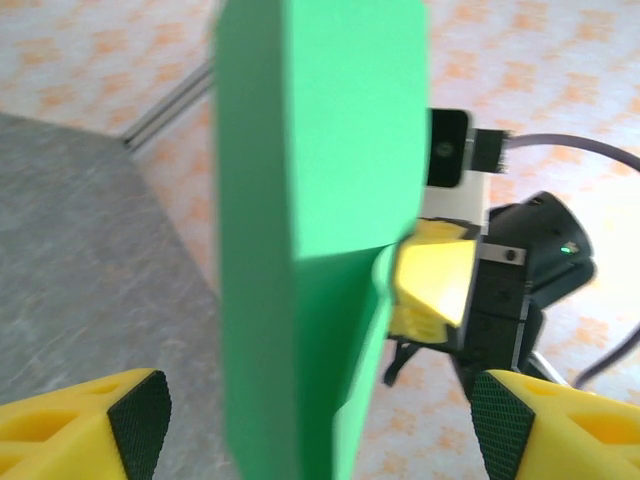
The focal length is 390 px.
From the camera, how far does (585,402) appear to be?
0.07 metres

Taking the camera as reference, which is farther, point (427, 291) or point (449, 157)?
point (449, 157)

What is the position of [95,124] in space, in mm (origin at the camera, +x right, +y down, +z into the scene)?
(-406, -215, 721)

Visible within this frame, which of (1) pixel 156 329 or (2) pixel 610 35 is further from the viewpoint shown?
(2) pixel 610 35

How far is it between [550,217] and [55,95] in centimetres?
68.9

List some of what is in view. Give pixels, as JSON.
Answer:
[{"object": "paper", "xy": [311, 200]}]

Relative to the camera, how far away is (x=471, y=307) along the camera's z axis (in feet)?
0.66

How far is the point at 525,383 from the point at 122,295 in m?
0.57

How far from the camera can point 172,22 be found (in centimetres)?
61.4

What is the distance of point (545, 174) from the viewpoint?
0.64 meters

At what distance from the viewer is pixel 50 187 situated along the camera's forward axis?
54.5 centimetres

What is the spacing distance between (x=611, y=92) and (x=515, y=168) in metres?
0.18

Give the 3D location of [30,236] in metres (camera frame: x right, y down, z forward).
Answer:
(-0.347, -0.005, 0.474)

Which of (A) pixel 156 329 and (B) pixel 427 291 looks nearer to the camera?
(B) pixel 427 291

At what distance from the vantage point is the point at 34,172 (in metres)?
0.54

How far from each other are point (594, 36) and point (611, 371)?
55.6 cm

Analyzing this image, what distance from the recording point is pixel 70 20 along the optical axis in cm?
50.9

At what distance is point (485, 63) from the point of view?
65.7 cm
